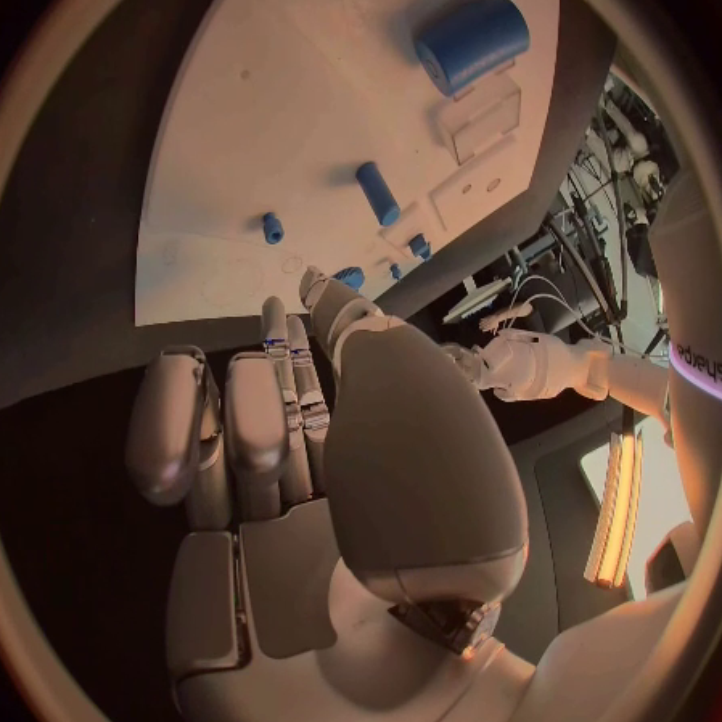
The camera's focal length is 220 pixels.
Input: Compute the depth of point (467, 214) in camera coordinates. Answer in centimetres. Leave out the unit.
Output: 26.9
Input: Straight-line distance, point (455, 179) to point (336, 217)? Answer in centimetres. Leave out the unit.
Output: 13.4
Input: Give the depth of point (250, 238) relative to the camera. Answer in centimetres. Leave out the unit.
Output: 14.7
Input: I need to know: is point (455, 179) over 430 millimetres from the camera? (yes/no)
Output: No
